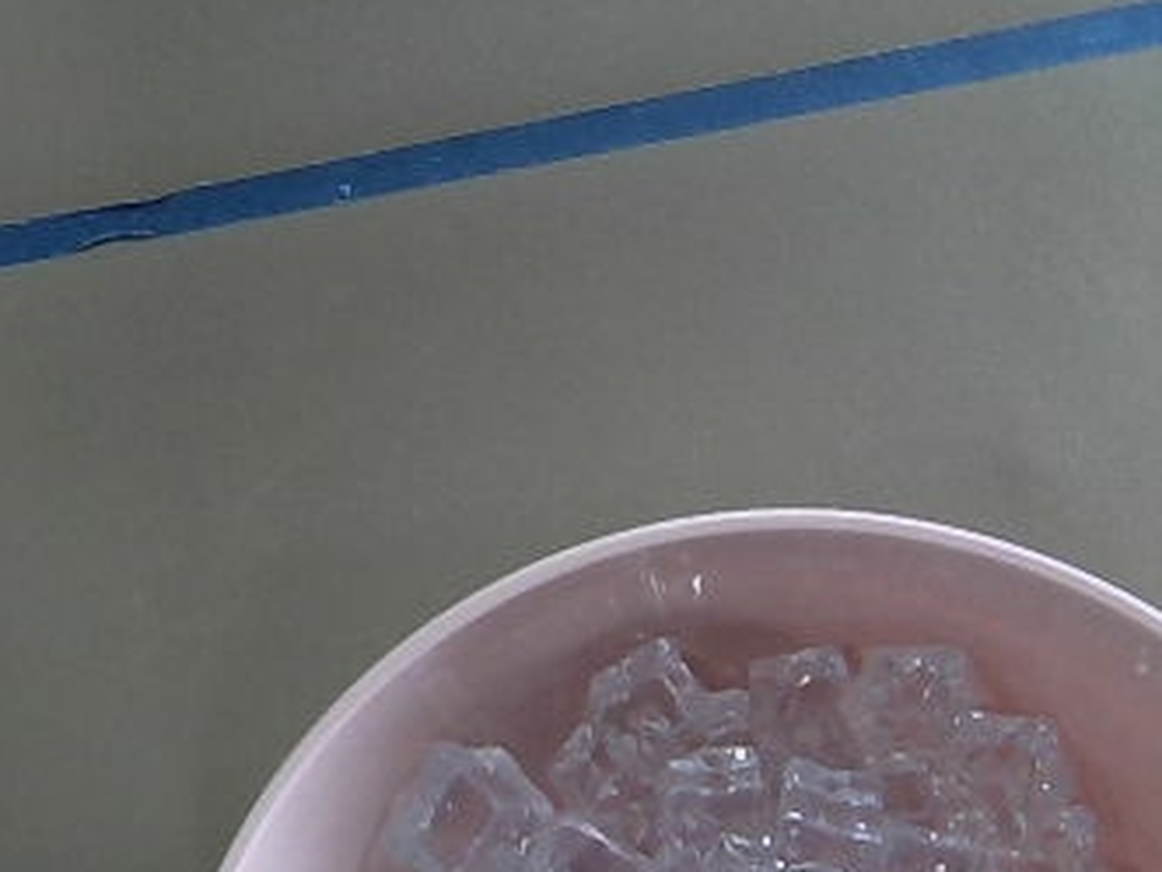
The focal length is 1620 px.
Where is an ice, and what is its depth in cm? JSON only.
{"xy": [467, 814], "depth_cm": 31.1}
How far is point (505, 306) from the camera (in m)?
0.363
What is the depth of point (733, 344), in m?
0.356
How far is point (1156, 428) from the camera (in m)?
0.343
